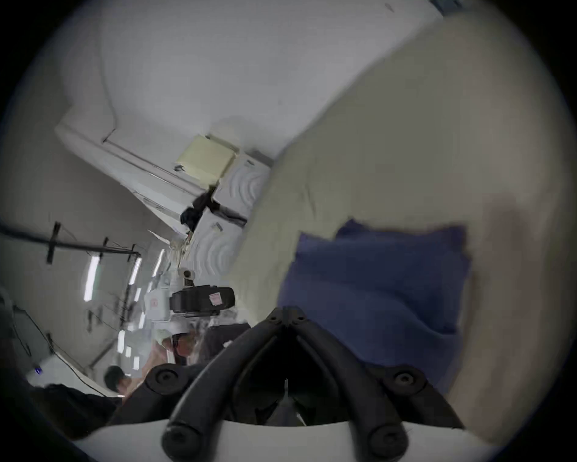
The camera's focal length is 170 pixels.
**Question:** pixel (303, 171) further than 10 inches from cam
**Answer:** yes

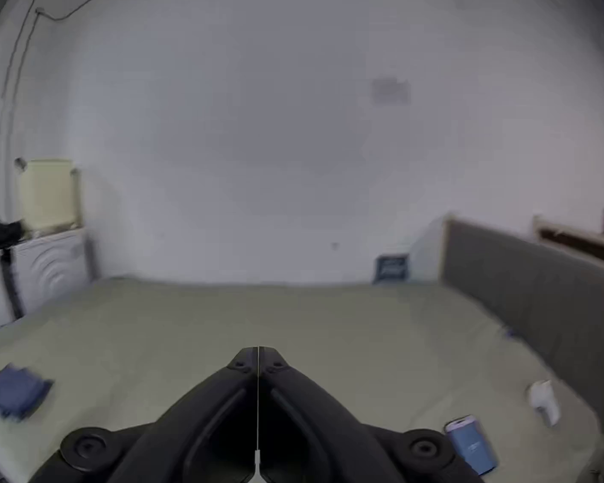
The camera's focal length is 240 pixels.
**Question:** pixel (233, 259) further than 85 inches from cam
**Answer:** no

